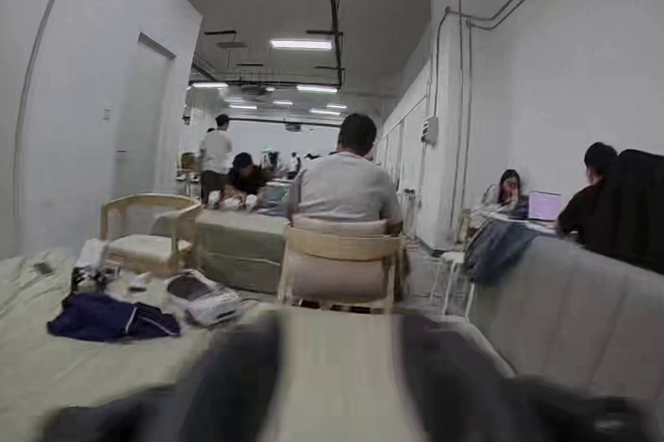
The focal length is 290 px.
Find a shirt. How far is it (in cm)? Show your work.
Position in the image: (339, 187)
Edge pixels: (292, 184), (395, 189)
Size in the image = sqrt((395 - 292)^2 + (189 - 184)^2) = 103 px
Physical size: about 49.5 cm
Distance = focal length * physical size / size in the image = 290 * 49.5 / 103 = 139.4 cm
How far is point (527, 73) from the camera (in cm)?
265.6
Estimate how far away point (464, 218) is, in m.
2.878
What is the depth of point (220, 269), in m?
2.081
